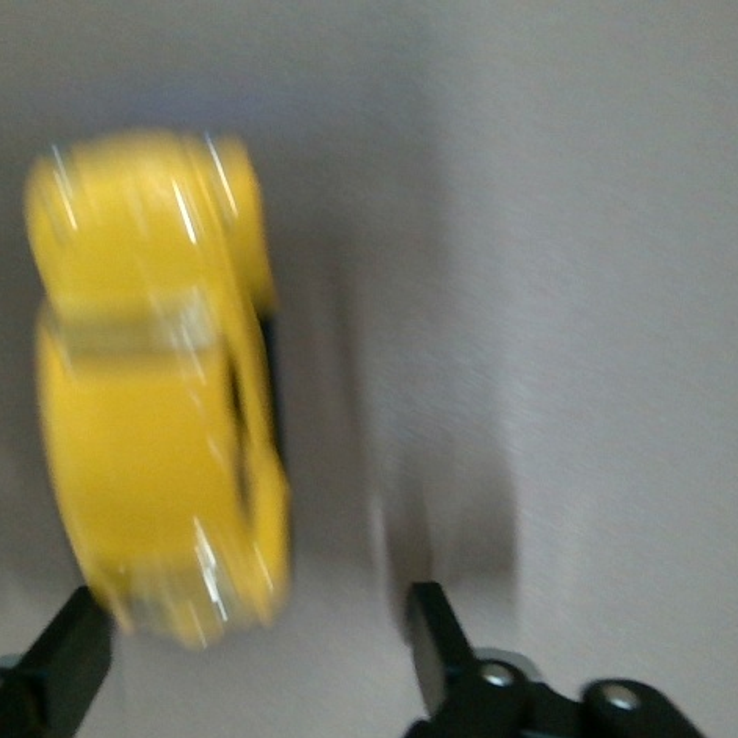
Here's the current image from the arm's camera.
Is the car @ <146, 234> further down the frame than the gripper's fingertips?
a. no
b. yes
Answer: a
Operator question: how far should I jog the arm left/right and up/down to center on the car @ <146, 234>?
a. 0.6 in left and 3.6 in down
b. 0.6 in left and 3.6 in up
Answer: b
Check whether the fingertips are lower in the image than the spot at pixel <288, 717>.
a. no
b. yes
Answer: a
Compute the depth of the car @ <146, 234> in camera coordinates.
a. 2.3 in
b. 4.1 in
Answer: b
